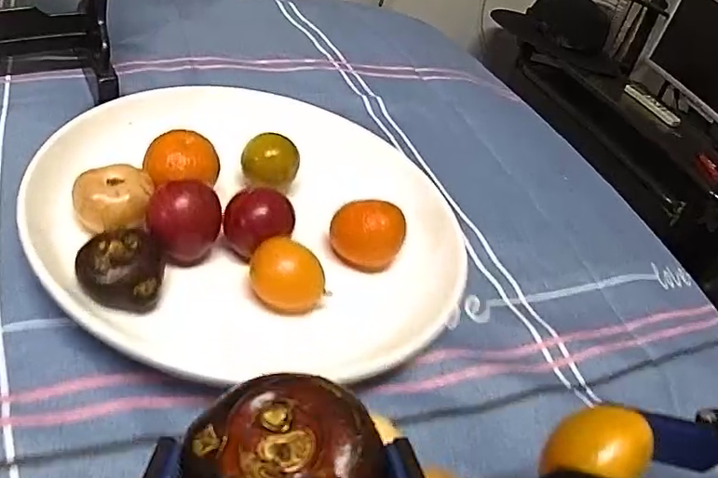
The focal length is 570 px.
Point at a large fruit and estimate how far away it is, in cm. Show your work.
Location: (258, 216)
Edges: (225, 235), (288, 200)
Apparent span = sqrt((288 - 225)**2 + (235 - 200)**2) = 72 px
Real span ~ 3.9 cm
Depth = focal length * real span / apparent span = 570 * 3.9 / 72 = 30.9 cm
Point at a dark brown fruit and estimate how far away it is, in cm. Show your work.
Location: (118, 266)
Edges: (76, 259), (162, 275)
Apparent span = sqrt((162 - 76)**2 + (275 - 259)**2) = 87 px
Real span ~ 4.3 cm
Depth = focal length * real span / apparent span = 570 * 4.3 / 87 = 28.2 cm
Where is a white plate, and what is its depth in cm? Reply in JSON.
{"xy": [206, 329], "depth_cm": 28.0}
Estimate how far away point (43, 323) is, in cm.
26.4
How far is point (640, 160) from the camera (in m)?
0.93
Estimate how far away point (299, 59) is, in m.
0.49
